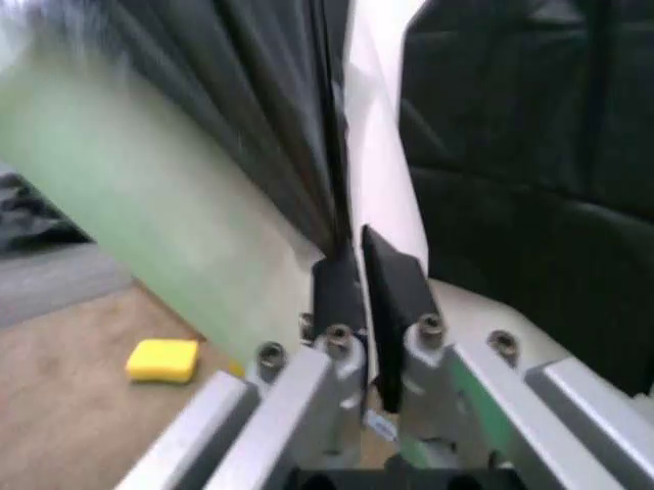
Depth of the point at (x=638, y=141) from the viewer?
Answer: Somewhere near 27.6 cm.
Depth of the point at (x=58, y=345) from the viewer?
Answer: Somewhere near 62.5 cm.
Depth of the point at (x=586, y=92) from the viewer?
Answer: Somewhere near 30.0 cm.
